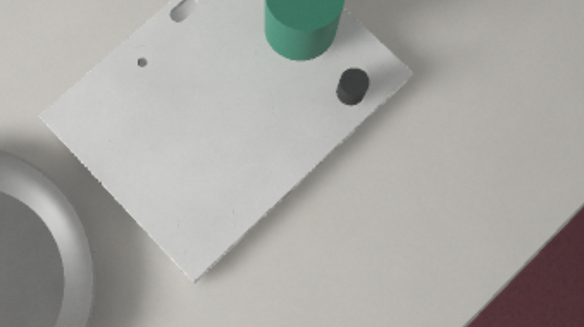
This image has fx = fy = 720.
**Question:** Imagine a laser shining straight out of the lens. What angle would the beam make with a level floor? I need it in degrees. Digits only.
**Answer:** 77

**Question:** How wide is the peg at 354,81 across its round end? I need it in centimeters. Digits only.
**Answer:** 1.8

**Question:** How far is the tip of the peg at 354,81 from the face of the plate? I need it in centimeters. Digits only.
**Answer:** 2.0

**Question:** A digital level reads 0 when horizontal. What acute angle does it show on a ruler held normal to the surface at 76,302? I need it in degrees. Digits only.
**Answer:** 60

